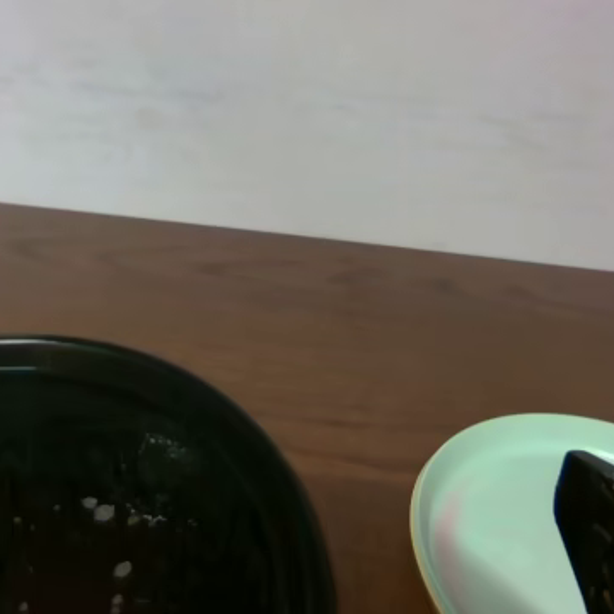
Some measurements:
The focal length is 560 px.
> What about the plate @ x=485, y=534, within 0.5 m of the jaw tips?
yes
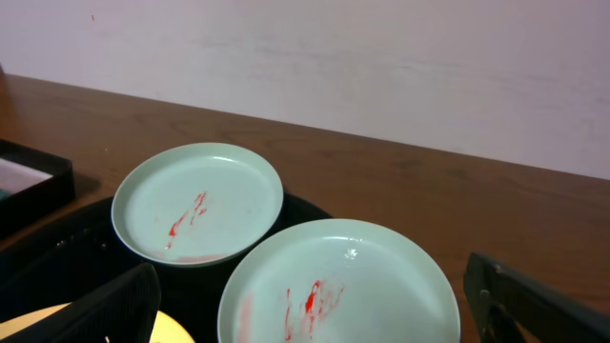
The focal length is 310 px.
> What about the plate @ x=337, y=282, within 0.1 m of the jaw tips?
no
